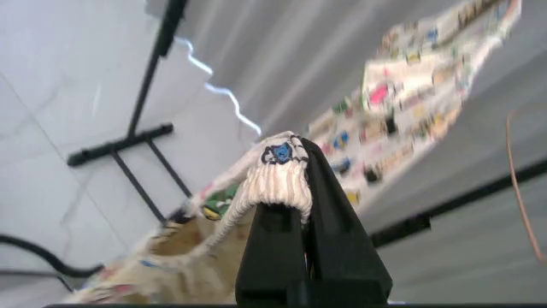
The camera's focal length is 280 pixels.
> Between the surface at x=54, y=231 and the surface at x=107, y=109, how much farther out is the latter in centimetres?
29.3 centimetres, approximately.
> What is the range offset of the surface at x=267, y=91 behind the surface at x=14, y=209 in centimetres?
Around 55.1 centimetres deeper.
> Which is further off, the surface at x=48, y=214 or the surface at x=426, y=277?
I'd go with the surface at x=426, y=277.
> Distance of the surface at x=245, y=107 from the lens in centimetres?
Depth: 144.5 centimetres.
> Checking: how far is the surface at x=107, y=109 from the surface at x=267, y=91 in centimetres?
About 68.4 centimetres, straight-line.
